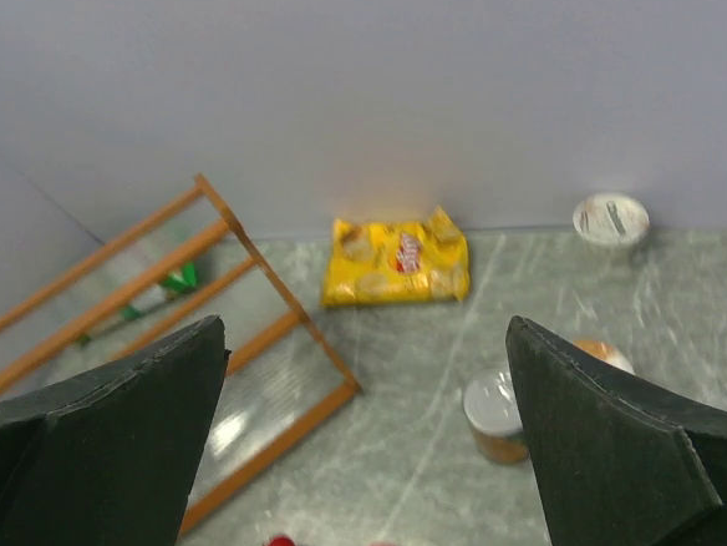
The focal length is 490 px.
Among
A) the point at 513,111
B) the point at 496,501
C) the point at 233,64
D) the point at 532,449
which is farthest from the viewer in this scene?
the point at 233,64

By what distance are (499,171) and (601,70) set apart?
19.5 centimetres

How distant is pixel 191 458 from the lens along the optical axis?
124 millimetres

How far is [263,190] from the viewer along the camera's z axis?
2.735ft

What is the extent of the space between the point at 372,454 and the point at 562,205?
0.445m

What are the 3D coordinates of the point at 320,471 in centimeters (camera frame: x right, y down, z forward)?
(-5.5, 25.4, 62.9)

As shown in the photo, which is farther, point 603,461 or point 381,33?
point 381,33

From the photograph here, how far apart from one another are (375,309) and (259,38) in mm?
407

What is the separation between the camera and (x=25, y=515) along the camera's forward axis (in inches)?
2.73

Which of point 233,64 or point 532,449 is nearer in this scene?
point 532,449

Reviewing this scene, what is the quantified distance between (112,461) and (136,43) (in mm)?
697

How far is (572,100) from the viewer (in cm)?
56.6

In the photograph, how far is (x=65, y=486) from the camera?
77 mm

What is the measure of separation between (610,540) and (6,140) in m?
1.051

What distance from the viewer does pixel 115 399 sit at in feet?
0.295

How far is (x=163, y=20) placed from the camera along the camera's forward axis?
0.610 metres

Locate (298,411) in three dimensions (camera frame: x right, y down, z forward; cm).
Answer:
(-9.1, 19.5, 69.1)

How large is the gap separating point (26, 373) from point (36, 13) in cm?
47.1

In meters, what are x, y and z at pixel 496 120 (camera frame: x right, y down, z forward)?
(0.171, -0.196, 0.619)

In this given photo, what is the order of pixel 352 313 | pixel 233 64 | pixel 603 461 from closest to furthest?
1. pixel 603 461
2. pixel 233 64
3. pixel 352 313

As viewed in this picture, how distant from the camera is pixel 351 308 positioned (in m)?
0.774

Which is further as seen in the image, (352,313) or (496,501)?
(352,313)

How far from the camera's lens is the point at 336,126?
0.690 m
